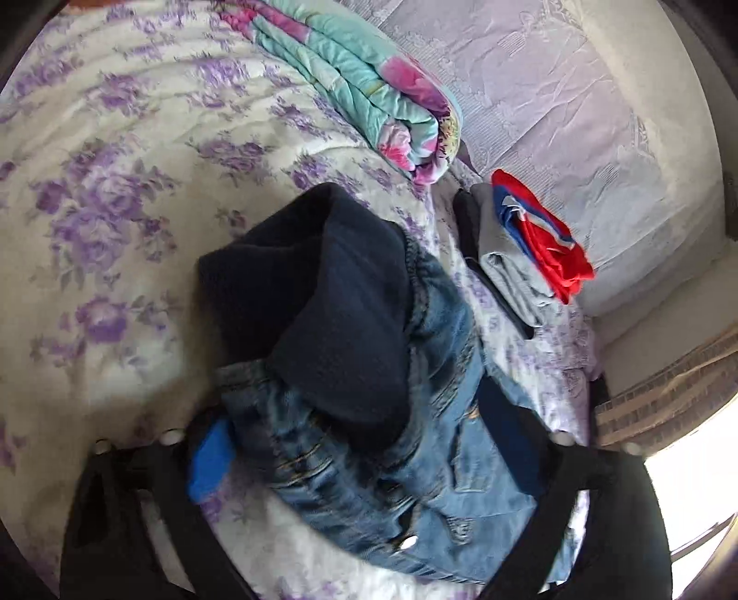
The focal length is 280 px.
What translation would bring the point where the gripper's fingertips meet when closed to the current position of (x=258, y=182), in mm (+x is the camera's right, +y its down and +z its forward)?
(-62, -104, 15)

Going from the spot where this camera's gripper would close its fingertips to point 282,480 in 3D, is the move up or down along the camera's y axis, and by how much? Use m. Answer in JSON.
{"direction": "down", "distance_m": 0.021}

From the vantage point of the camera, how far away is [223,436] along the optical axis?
73 mm

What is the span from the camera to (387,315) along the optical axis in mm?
92

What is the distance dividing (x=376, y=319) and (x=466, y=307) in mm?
59

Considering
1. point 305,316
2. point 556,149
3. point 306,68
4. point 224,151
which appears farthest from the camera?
point 556,149

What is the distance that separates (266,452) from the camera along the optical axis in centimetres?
7.4

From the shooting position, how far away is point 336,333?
0.243ft

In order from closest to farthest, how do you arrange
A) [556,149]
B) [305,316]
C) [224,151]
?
1. [305,316]
2. [224,151]
3. [556,149]

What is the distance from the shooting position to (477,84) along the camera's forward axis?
50.5 cm

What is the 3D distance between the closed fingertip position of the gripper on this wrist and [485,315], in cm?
28.1

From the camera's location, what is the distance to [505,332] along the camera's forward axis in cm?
40.1

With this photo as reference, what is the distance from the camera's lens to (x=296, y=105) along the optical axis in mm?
216

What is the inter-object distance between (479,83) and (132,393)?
79.6cm

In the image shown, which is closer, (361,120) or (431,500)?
(431,500)

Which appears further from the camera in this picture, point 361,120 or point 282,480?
point 361,120

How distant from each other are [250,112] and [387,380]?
20.7 centimetres

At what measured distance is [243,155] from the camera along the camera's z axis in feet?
0.474

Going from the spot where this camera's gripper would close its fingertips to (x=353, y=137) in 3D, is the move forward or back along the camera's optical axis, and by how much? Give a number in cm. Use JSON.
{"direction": "forward", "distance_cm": 14.4}

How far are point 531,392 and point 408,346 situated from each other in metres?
0.405

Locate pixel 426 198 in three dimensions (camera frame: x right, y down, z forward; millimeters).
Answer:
(74, -129, 327)

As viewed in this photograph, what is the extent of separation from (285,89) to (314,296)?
0.853ft

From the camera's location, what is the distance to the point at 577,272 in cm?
39.3

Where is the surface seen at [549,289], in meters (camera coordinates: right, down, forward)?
(0.307, -0.022, 0.404)

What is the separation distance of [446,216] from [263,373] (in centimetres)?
41.2

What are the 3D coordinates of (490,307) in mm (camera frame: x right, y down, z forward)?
(182, 7, 391)

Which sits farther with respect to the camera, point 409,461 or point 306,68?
point 306,68
